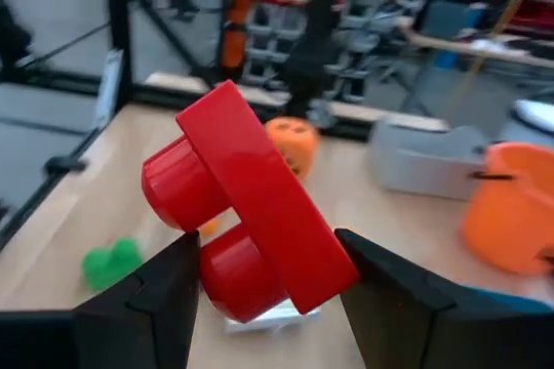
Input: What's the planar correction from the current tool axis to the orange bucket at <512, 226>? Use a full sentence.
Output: The sideways and vertical offset from the gripper's axis to the orange bucket at <512, 226> is 33.5 cm to the right and 13.3 cm down.
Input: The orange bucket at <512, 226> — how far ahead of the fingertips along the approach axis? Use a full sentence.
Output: Along the tool axis, the orange bucket at <512, 226> sits beyond the tool tip by 26.8 cm.
